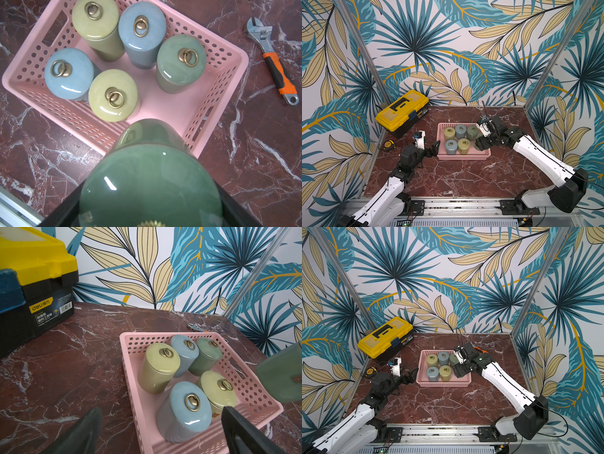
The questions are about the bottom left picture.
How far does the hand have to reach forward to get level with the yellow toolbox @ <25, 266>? 7.3 inches.
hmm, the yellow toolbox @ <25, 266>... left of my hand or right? Left.
